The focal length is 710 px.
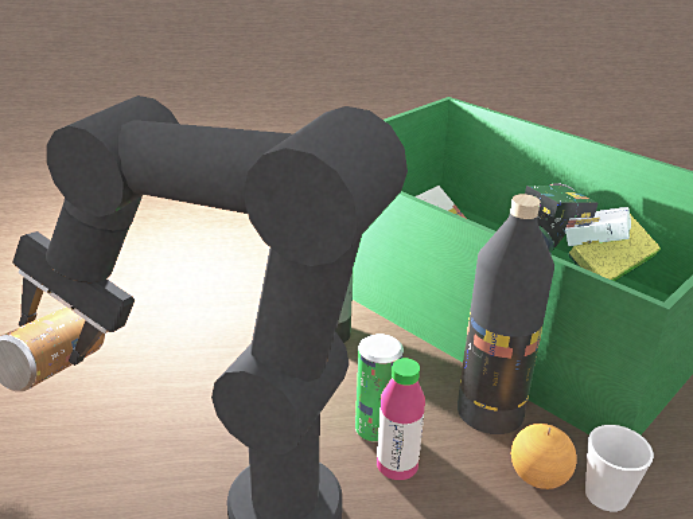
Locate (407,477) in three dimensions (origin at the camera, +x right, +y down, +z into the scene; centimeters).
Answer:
(7.1, 25.7, 84.9)

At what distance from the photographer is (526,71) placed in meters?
2.31

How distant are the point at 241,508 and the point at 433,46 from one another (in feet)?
6.90

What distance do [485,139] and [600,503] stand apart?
0.73 metres

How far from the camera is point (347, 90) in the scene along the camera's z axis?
208.6 cm

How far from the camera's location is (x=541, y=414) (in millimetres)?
948

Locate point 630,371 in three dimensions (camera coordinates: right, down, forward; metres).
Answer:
(0.333, 0.131, 0.841)

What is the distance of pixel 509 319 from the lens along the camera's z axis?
0.82m

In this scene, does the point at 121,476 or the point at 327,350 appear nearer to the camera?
the point at 327,350

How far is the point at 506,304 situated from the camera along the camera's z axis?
814mm

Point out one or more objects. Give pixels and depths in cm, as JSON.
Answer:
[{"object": "box", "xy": [563, 202], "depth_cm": 106.1}, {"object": "sponge", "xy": [616, 253], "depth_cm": 108.3}, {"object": "bottle", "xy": [401, 422], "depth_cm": 80.1}, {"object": "cup", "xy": [610, 479], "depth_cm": 78.7}]

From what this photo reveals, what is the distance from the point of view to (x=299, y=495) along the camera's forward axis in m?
0.74

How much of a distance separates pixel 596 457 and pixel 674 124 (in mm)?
1414

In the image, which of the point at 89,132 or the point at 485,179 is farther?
the point at 485,179

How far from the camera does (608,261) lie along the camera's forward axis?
3.533 feet

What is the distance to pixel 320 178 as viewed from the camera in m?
0.51

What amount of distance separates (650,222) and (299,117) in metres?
1.00

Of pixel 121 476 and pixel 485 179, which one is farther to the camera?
pixel 485 179
